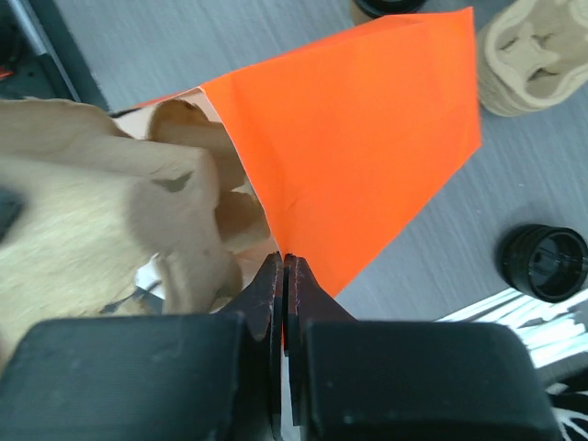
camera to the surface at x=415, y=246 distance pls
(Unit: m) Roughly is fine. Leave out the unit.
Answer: 0.47
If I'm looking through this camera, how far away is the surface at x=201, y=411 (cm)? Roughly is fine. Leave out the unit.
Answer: 3
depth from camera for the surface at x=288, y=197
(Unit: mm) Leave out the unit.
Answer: 157
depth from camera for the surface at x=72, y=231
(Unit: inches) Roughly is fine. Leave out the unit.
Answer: 3
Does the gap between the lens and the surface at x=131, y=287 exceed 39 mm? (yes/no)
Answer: yes
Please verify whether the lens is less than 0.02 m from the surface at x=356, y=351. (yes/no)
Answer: no
